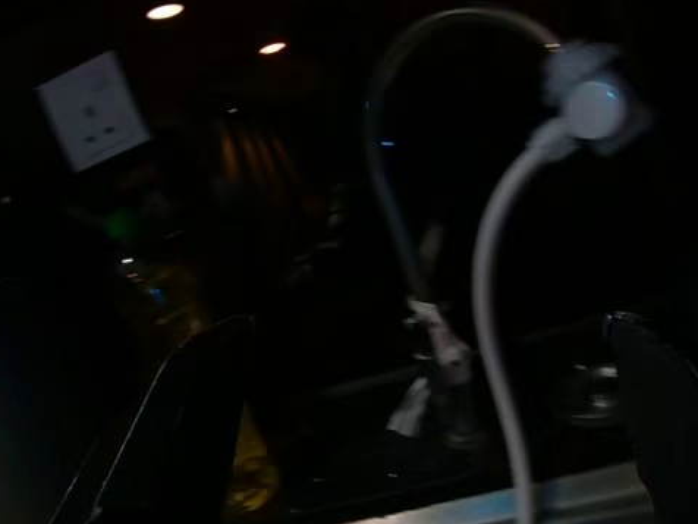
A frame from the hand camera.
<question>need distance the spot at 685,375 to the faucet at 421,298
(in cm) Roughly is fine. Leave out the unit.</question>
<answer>36</answer>
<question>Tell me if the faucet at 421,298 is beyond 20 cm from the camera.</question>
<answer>Yes.</answer>
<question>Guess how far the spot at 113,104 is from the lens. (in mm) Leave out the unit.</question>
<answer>518</answer>
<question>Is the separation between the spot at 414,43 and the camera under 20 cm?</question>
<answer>No.</answer>
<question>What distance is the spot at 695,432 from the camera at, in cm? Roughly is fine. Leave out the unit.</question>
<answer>7</answer>
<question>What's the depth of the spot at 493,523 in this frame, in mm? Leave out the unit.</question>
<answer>403</answer>
